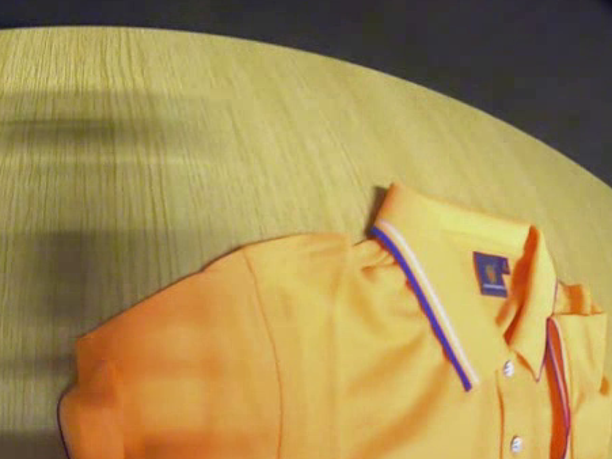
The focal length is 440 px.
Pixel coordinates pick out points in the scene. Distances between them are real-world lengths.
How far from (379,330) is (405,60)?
29.3 cm

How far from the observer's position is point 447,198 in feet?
1.05

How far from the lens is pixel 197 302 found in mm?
177

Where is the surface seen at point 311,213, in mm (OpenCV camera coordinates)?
(3, -10, 242)

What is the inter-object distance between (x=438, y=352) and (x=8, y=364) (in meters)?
0.21

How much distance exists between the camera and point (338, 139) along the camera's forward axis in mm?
297

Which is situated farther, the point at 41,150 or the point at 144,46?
the point at 144,46

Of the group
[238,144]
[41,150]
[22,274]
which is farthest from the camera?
[238,144]

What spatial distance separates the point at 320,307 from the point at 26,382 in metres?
0.14

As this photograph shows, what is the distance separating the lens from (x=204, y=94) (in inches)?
10.50

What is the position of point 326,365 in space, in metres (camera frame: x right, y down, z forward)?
(0.012, 0.067, 0.188)

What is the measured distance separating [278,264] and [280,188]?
0.185 ft

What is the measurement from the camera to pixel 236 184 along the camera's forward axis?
0.23 meters

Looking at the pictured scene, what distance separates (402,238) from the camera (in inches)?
9.82

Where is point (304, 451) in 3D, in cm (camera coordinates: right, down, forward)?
(0.7, 10.0, 16.0)

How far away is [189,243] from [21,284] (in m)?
0.08

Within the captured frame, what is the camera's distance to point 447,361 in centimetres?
22.6

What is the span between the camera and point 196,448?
0.460ft

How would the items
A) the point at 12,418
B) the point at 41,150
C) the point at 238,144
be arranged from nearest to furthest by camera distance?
the point at 12,418 < the point at 41,150 < the point at 238,144

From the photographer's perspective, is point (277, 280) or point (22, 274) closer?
point (22, 274)

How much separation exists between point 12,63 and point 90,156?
11.3cm

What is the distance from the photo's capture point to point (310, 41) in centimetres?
34.6
